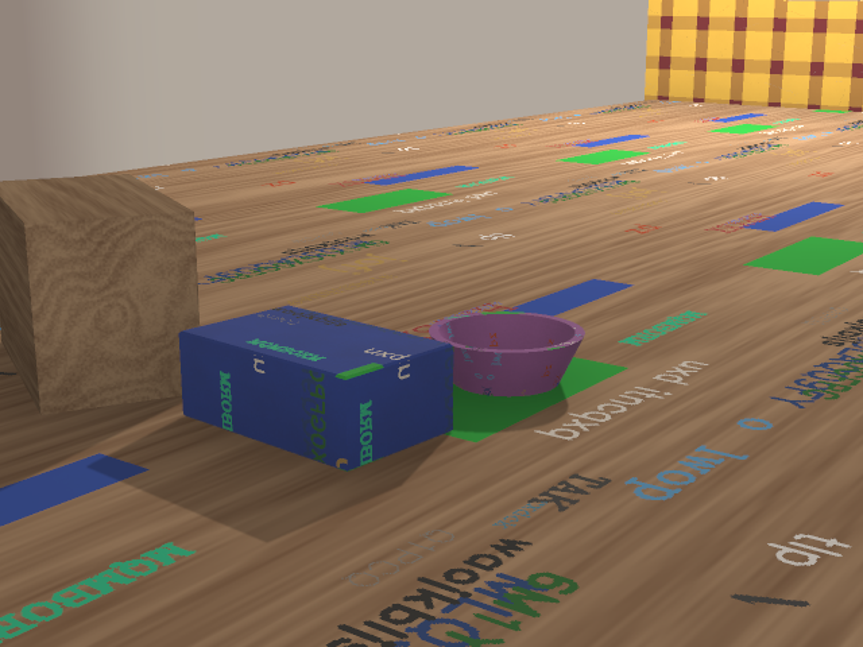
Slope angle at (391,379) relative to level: 90°
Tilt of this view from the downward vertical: 75°
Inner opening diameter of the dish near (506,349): 5.4 cm
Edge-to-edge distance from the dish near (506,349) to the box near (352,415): 2.9 cm
